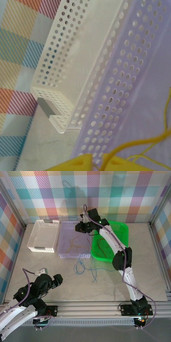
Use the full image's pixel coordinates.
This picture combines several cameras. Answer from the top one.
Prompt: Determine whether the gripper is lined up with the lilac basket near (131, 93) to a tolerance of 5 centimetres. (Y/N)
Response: N

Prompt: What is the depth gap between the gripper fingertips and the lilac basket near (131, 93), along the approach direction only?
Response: 202 millimetres

